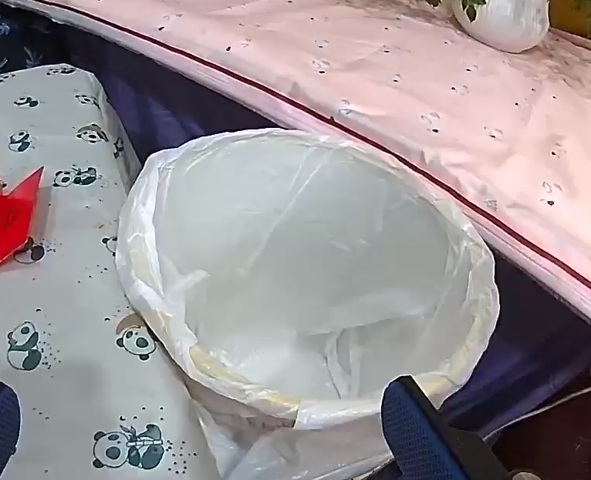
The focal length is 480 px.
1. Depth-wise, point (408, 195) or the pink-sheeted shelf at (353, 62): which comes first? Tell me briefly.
Point (408, 195) is closer.
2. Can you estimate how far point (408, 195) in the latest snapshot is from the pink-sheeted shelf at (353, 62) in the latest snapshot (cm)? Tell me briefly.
Around 19.5 cm, point to point.
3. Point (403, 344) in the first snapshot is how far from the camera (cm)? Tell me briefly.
40.0 cm, roughly.
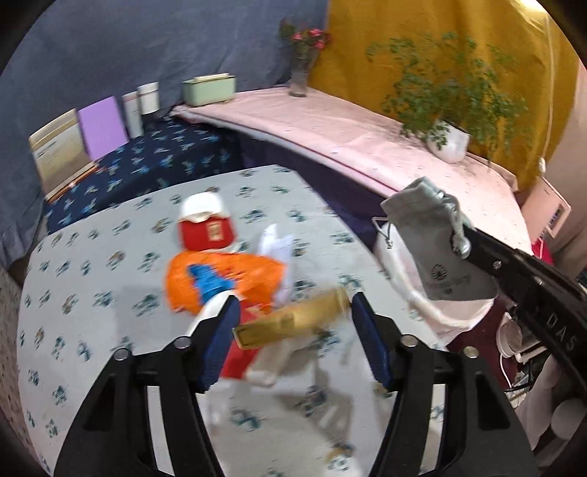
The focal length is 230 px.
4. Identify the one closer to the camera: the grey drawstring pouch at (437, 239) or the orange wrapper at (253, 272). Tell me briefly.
It's the grey drawstring pouch.
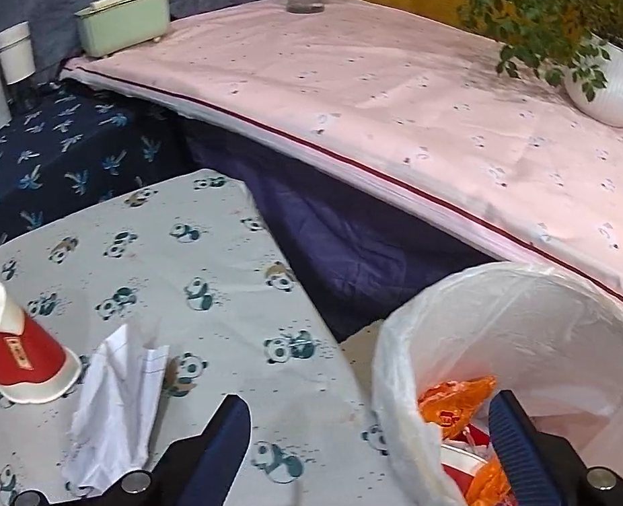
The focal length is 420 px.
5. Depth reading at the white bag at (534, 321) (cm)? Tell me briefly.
Approximately 34.5 cm.
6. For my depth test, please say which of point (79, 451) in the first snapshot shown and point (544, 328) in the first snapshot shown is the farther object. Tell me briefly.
The more distant is point (544, 328) in the first snapshot shown.
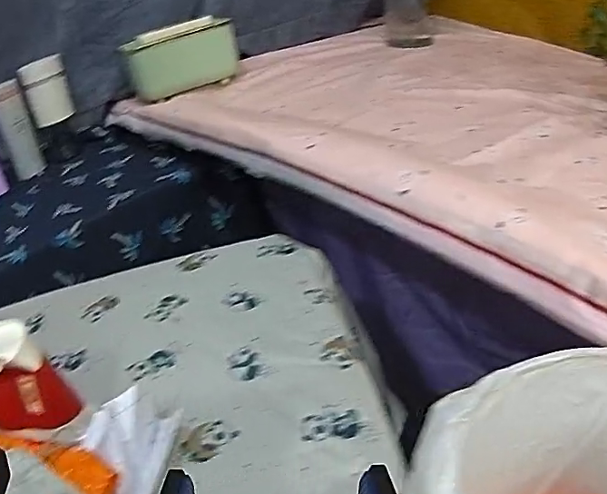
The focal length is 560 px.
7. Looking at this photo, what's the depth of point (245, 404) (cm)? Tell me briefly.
The camera is 35.9 cm from point (245, 404).
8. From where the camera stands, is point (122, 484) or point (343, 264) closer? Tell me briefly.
Should be point (122, 484).
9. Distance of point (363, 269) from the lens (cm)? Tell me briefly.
The depth is 82.8 cm.
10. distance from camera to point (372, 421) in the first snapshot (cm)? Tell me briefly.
Estimated at 25.1 cm.
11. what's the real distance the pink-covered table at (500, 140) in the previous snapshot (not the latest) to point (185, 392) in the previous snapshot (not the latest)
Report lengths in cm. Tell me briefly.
My estimate is 43.0 cm.
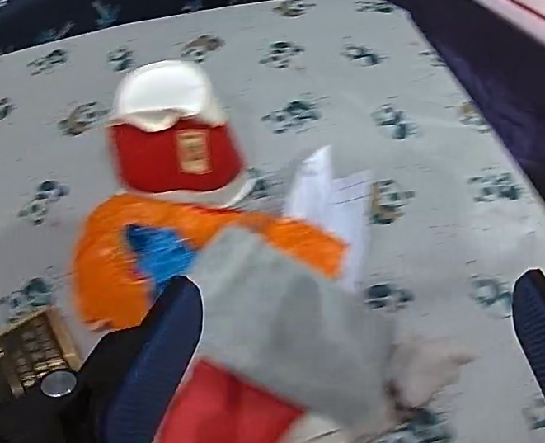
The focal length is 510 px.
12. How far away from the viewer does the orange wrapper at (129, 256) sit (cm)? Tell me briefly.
Somewhere near 26.3 cm.
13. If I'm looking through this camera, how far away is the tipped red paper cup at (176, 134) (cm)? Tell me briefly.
I'd say 27.6 cm.
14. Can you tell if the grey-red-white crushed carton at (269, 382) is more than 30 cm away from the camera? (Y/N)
N
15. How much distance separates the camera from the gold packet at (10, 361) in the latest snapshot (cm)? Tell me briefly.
Close to 24.8 cm.
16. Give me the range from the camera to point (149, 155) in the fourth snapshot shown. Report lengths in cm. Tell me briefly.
The camera is 94.1 cm from point (149, 155) in the fourth snapshot shown.
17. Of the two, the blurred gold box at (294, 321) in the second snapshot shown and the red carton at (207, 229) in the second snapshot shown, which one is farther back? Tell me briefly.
the red carton
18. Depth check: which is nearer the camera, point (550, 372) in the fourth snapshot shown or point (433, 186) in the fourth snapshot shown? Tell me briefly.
I'd say point (550, 372) in the fourth snapshot shown.
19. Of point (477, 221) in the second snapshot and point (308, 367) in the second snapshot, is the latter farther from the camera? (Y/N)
N
